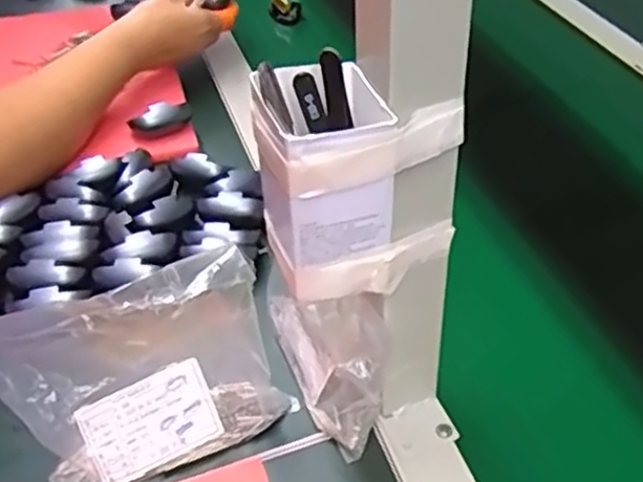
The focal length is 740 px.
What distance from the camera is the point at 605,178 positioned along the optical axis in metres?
0.554

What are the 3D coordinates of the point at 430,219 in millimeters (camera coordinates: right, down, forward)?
(55, -11, 365)

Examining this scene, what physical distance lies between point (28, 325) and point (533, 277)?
12.29 inches

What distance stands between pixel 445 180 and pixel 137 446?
0.234 m

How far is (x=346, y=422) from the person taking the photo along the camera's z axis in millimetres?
450

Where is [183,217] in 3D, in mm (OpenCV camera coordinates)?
(-108, -20, 595)

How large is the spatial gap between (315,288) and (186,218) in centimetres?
25.5

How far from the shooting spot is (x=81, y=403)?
0.426 metres

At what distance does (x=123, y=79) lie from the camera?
70.9 cm

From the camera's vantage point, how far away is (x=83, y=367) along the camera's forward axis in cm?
42.2

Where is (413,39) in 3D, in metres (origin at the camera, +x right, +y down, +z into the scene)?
(0.038, -0.084, 0.298)

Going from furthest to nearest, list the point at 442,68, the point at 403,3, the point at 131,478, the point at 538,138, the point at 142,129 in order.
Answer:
the point at 142,129 > the point at 538,138 > the point at 131,478 > the point at 442,68 > the point at 403,3

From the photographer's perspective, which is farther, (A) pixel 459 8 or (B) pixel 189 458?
(B) pixel 189 458

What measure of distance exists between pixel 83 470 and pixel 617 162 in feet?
1.394

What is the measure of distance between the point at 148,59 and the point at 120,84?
0.036m

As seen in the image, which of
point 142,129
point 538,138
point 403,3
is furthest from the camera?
point 142,129

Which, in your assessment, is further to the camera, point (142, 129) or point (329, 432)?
point (142, 129)

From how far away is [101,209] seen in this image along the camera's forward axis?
593 mm

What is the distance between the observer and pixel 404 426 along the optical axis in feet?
1.508

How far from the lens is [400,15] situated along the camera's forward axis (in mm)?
287

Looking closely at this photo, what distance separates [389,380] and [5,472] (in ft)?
0.759

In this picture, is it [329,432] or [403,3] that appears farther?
[329,432]

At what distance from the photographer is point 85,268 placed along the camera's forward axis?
0.545m
